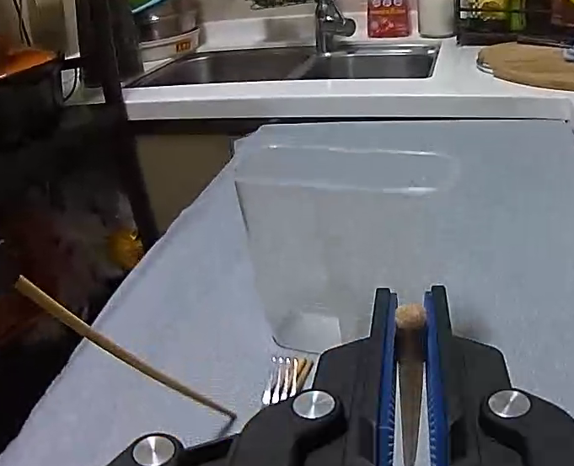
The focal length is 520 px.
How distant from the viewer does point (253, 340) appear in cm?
42.3

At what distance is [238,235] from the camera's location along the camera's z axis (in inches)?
22.62

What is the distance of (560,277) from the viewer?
16.22 inches

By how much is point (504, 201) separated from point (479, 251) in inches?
4.01

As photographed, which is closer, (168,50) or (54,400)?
(54,400)

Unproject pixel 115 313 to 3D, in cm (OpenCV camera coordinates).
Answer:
(-16.7, 7.9, 47.8)

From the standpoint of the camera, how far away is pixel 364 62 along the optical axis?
115.3 centimetres

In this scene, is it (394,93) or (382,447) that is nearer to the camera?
(382,447)

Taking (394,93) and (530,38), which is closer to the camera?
(394,93)

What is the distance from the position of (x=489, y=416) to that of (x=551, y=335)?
13.18 inches

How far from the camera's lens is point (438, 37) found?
115.9 centimetres

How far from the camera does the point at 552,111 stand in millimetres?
699

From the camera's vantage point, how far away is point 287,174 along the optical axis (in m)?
0.332

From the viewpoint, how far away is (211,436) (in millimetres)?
340

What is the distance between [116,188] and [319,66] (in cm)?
52.5

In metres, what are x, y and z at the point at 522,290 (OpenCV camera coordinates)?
(0.199, 0.053, 0.411)

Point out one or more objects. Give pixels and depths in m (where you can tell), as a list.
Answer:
- grey mat [536,217]: 0.497 m
- sink [283,66]: 1.139 m
- clear plastic container [324,235]

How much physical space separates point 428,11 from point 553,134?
623 millimetres
